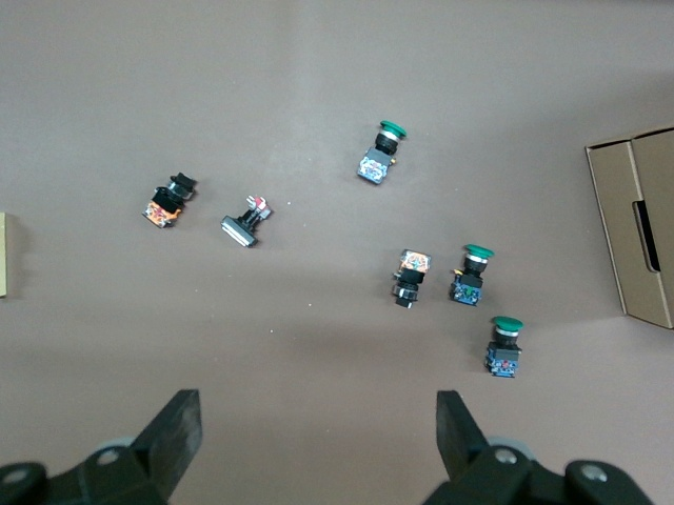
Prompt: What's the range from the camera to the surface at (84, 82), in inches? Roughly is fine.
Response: Close to 22 in.

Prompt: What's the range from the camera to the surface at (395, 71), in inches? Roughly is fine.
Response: Close to 21 in.

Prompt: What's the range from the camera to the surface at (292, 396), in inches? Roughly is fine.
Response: Close to 23 in.

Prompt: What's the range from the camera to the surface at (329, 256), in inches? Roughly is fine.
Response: Close to 22 in.

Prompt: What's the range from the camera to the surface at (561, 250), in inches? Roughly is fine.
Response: Close to 22 in.

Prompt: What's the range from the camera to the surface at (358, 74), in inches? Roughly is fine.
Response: Close to 21 in.

